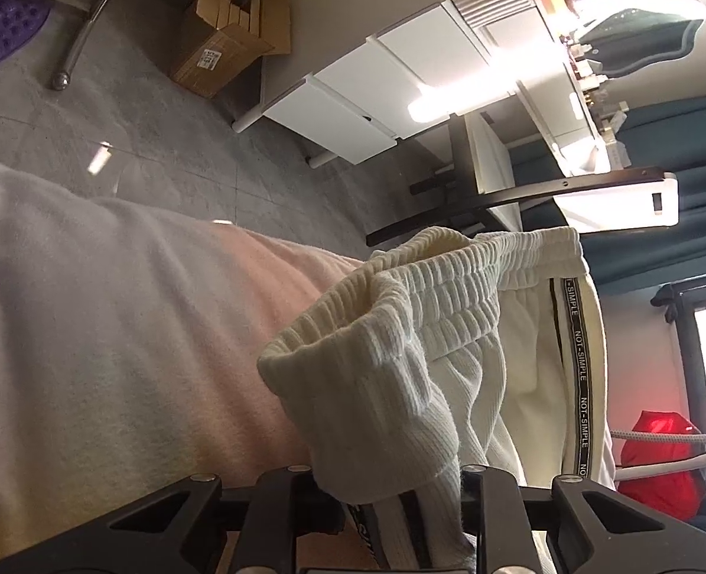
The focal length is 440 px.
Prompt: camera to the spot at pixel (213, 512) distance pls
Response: The estimated depth of the spot at pixel (213, 512) from the camera is 81 millimetres.

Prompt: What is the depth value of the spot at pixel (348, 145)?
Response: The z-distance from the camera to the spot at pixel (348, 145) is 1142 millimetres.

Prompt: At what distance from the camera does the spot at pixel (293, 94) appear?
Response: In camera coordinates, the spot at pixel (293, 94) has a depth of 937 millimetres.

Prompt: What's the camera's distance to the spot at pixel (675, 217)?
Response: The estimated depth of the spot at pixel (675, 217) from the camera is 1030 millimetres.

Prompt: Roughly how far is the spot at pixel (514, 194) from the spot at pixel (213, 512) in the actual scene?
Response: The actual distance between the spot at pixel (514, 194) and the spot at pixel (213, 512) is close to 1181 millimetres.

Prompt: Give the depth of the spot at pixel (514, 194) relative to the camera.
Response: Seen from the camera, the spot at pixel (514, 194) lies at a depth of 1124 millimetres.

